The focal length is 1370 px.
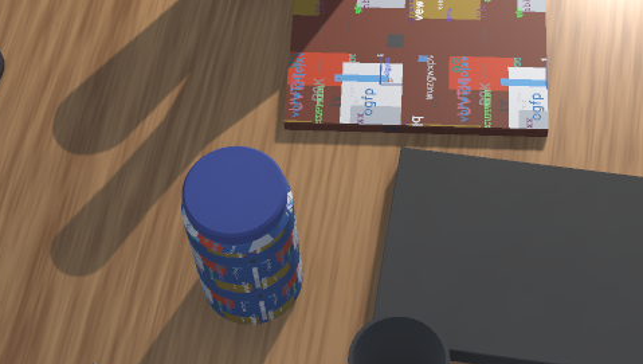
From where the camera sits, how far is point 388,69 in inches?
45.03

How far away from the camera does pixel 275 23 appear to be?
3.889ft

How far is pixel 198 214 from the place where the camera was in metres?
0.930

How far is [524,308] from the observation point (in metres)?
1.020

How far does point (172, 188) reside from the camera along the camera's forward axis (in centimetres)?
111.0

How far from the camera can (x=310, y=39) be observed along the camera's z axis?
45.75 inches

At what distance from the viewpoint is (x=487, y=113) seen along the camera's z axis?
111.8 cm
